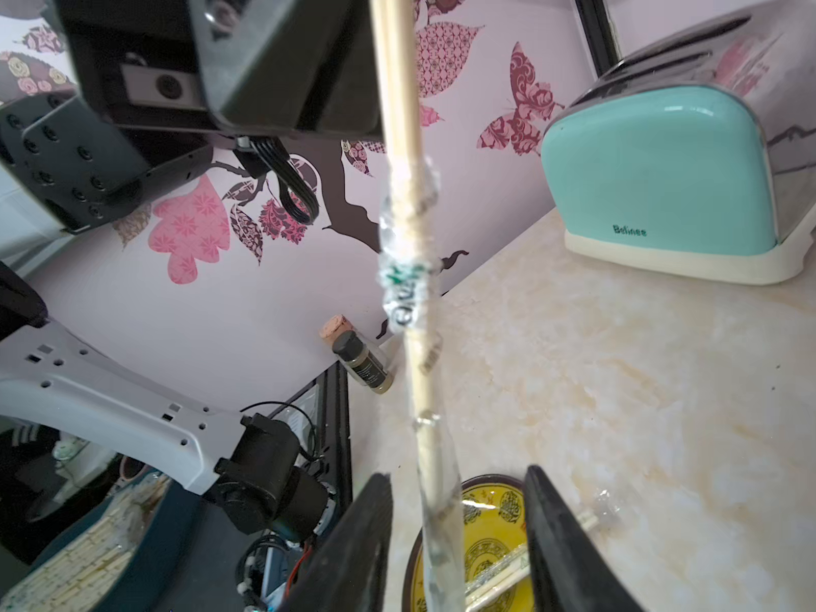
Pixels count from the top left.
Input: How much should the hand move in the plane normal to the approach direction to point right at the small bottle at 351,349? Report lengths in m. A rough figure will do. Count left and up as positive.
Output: 0.16, -0.21
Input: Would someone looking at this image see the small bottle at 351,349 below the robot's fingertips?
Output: no
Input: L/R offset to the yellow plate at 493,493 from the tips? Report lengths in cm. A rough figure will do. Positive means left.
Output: -3
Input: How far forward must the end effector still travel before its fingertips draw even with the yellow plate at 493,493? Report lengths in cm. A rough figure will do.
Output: 15
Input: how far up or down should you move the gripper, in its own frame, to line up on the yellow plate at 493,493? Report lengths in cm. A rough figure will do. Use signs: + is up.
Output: -22
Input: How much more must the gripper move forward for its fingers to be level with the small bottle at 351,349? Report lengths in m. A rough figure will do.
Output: 0.36
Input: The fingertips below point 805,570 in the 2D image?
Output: no
